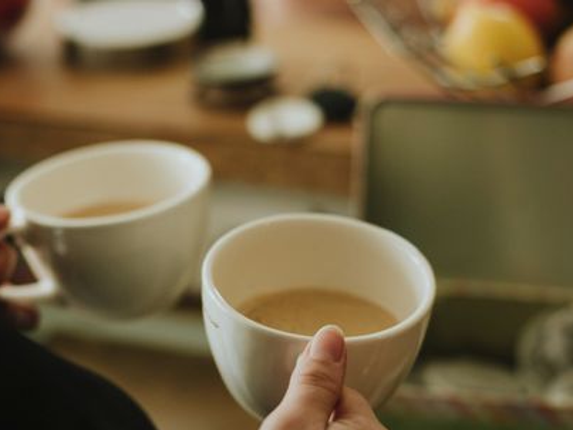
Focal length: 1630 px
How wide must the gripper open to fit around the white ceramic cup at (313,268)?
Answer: Around 11.6 cm across.
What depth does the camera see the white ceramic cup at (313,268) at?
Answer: That's 85.3 cm.
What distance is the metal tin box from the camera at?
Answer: 115.4 cm, roughly.
